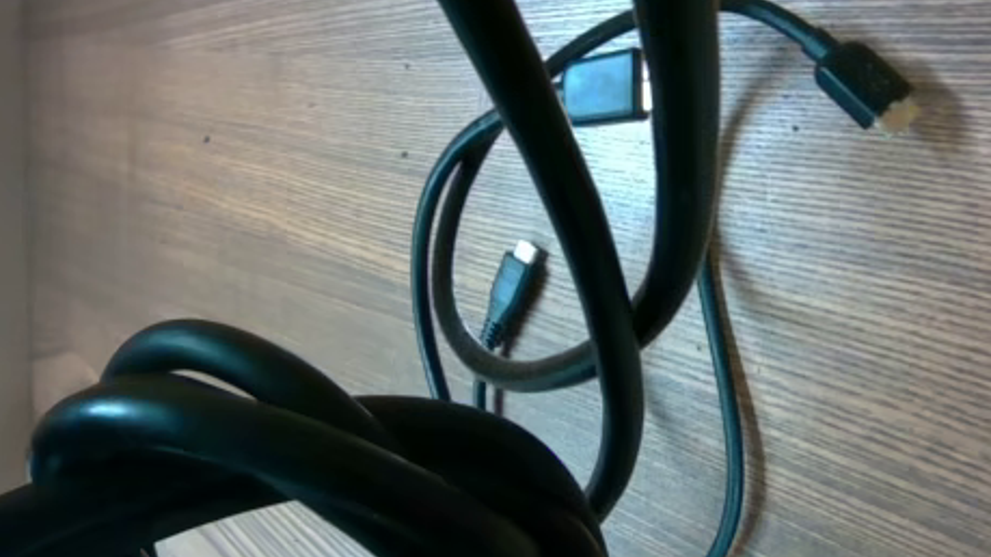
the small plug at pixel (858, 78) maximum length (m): 0.03
